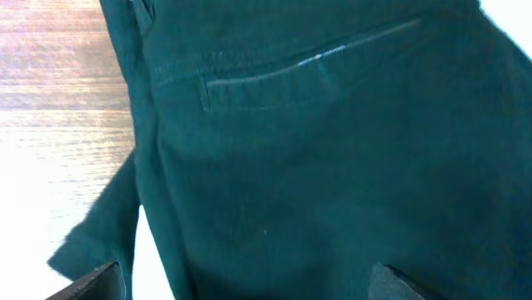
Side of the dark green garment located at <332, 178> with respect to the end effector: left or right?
That's right.
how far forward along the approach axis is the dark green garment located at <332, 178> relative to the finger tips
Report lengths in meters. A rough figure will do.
0.09 meters more.
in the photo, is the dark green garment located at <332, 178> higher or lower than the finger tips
The dark green garment located at <332, 178> is higher in the photo.
